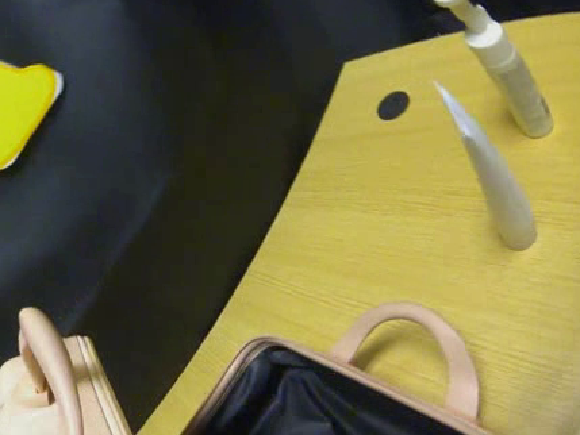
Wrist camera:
does the camera sit more than 20 centimetres from the spot at pixel (121,192) Answer: yes
How far off is the spot at pixel (175,434) from whoever took this picture? Answer in centimeters. Answer: 44.4
How far from the camera would you say the spot at pixel (221,168) is? Answer in centimeters. Answer: 51.4
How far does the camera sit from the spot at pixel (373,58)? Answer in centimeters. Answer: 66.4
I need to know which is nearer the camera, the spot at pixel (192,351) or the spot at pixel (414,276). Answer: spot at pixel (414,276)
How far away does the spot at pixel (323,297) sit from the point where this was shot? Answer in centimeters. Answer: 47.8
